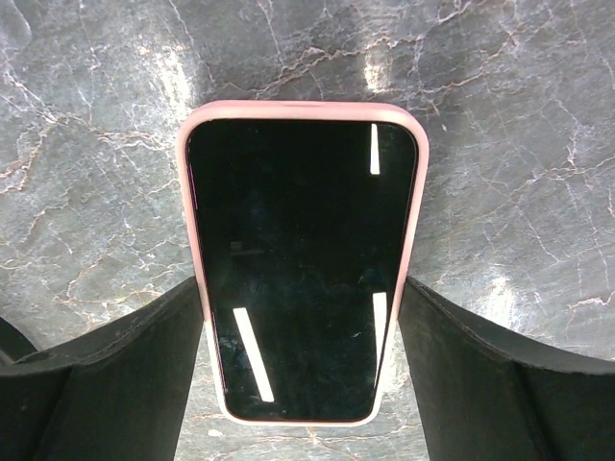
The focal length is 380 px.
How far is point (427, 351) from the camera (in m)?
0.11
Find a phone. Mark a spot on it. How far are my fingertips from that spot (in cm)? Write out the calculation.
Where the fingertips would meet: pixel (300, 283), depth ≈ 14.9 cm
Phone: pixel (303, 260), depth ≈ 12.9 cm
Ahead = object depth − fingertip depth = 12.9 − 14.9 = -2.0 cm
Right of the fingertips ≈ 0.1 cm
Down from the fingertips ≈ -1.1 cm
Straight-line distance = √(ahead² + right² + down²) = √((-2.0)² + 0.1² + (-1.1)²) = 2.3 cm
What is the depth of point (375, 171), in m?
0.11
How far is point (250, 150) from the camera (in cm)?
11.0
